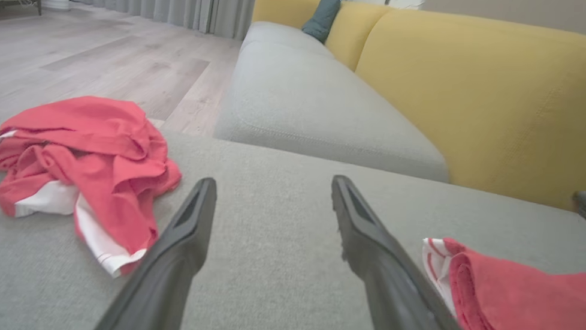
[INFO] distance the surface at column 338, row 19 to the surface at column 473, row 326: 222.6 centimeters.
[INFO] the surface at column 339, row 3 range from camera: 217.4 centimeters.
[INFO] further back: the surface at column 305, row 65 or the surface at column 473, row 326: The surface at column 305, row 65.
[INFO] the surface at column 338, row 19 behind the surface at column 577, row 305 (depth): 186.6 centimeters.
